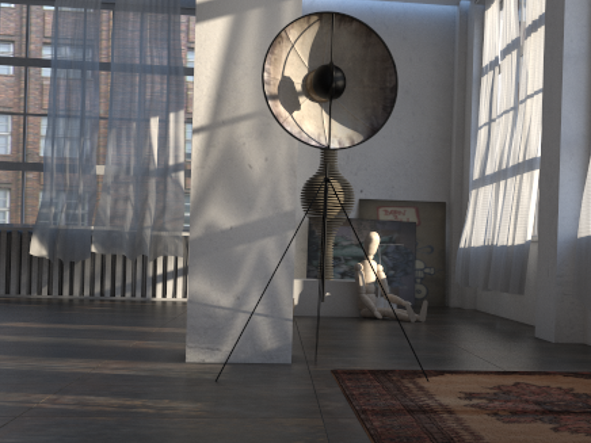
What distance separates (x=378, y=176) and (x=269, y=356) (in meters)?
9.16

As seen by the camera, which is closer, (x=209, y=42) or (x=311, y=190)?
(x=209, y=42)

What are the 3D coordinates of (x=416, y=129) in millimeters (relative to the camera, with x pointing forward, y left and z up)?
(15935, -1598, 1224)

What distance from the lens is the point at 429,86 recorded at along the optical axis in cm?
1594

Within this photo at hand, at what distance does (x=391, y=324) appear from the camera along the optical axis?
36.6ft

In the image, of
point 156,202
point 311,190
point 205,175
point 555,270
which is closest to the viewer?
point 205,175

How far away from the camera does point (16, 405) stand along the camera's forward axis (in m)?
4.92

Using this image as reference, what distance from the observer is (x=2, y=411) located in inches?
187

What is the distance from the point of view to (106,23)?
15.9 m

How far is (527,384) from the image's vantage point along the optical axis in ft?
19.4

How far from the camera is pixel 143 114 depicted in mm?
15691

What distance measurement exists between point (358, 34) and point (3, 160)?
10091 millimetres

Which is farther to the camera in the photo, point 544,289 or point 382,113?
point 544,289

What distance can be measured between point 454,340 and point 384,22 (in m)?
7.73

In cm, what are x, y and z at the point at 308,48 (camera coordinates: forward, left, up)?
(656, -7, 93)

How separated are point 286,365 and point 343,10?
9.82 meters

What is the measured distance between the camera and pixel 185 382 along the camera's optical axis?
583cm

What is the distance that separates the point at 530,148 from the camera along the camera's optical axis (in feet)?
36.0

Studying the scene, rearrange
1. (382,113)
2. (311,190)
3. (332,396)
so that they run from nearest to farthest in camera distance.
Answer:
(332,396) < (382,113) < (311,190)

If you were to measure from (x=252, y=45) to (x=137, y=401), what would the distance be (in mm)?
2603

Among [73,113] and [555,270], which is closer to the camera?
[555,270]

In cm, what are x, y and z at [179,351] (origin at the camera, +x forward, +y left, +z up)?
(765, 70, -81)

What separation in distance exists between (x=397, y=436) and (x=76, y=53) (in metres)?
12.3
